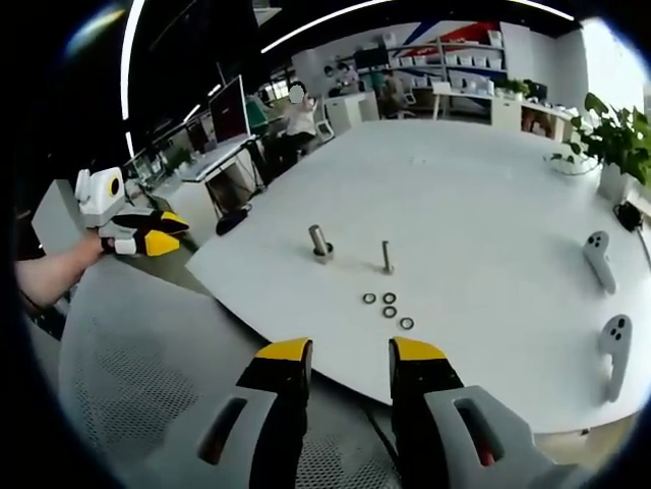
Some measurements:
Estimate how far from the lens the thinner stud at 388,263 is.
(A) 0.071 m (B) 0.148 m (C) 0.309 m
(C)
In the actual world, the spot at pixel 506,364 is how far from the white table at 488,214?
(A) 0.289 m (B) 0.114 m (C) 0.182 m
(A)
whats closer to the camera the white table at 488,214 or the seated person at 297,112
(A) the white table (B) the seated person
(A)
